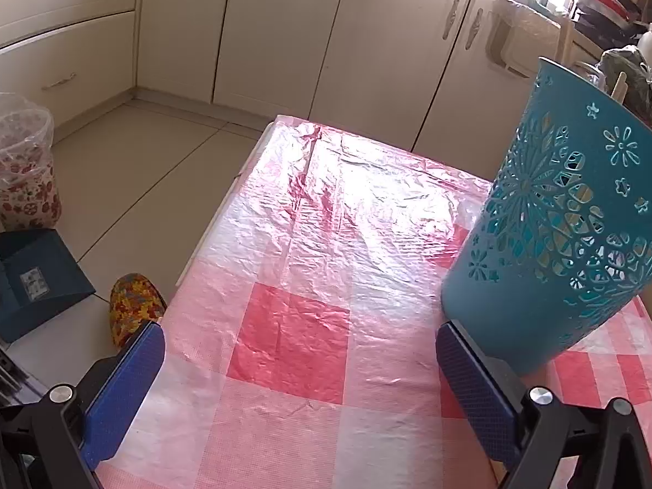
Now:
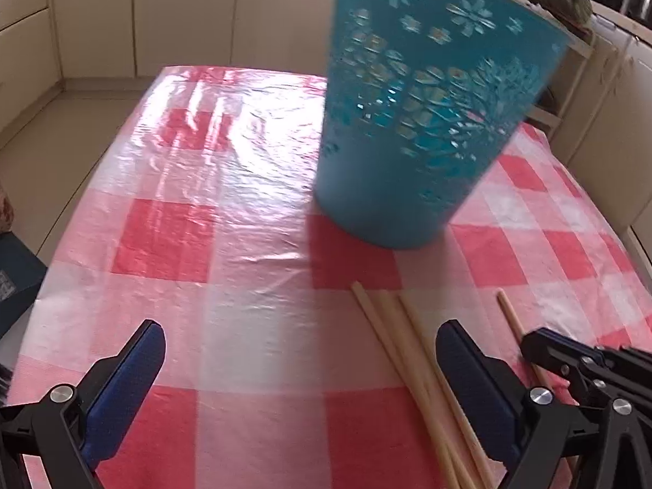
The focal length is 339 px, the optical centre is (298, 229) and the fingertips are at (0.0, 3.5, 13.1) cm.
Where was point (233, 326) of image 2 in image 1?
[367, 455]
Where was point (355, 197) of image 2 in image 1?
[495, 324]
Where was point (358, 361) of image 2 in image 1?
out of view
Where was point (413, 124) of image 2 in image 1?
[585, 279]
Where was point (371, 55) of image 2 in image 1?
[573, 204]
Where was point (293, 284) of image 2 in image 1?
[425, 412]
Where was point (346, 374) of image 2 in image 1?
out of view
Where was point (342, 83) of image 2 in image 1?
[523, 214]
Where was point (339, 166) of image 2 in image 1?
[490, 293]
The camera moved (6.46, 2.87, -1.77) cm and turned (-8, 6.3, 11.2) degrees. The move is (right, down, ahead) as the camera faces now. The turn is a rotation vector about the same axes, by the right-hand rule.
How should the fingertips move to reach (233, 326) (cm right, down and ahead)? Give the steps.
In image 1: (367, 455)
Lens distortion: too large to triangulate
Depth by eye ≈ 15.6 cm
Right of the camera ≈ -3.1 cm
Down from the camera ≈ 4.7 cm
From the fingertips = (right, down, depth) - fingertips = (-3.1, 4.7, 15.6) - (0.0, 3.5, 13.1) = (-3.1, 1.2, 2.5) cm
If I closed now, would that point be between the fingertips? no
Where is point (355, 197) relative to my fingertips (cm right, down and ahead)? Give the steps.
In image 1: (495, 324)
Lens distortion: too large to triangulate
Depth by eye ≈ 19.0 cm
Right of the camera = (x - centre x) · depth / focal length = (355 - 298) · 19.0 / 339 = 3.2 cm
Down from the camera = (y - centre y) · depth / focal length = (197 - 229) · 19.0 / 339 = -1.8 cm
From the fingertips = (right, down, depth) - fingertips = (3.2, -1.8, 19.0) - (0.0, 3.5, 13.1) = (3.2, -5.3, 5.9) cm
If I closed now, would that point be between the fingertips? no
